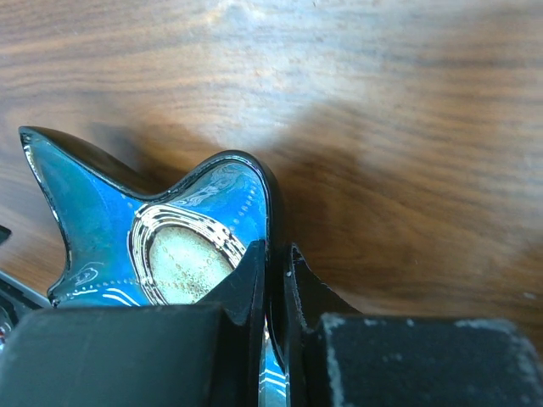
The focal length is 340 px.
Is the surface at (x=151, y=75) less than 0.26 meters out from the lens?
Yes
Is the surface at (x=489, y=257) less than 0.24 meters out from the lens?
Yes
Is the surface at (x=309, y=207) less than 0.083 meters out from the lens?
No
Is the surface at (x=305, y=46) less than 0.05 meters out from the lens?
No
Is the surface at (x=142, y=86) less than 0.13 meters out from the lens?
No
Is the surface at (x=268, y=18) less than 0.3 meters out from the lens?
Yes
